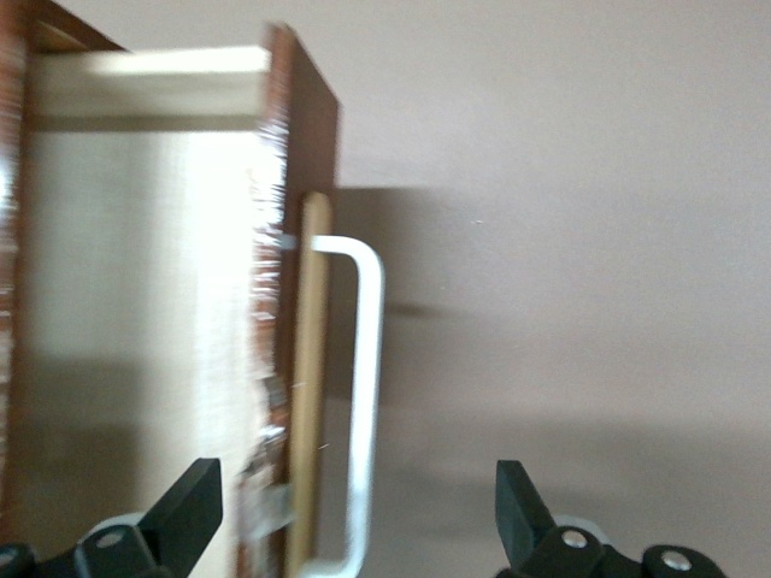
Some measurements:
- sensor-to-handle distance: 21.4 centimeters
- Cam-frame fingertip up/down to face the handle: up
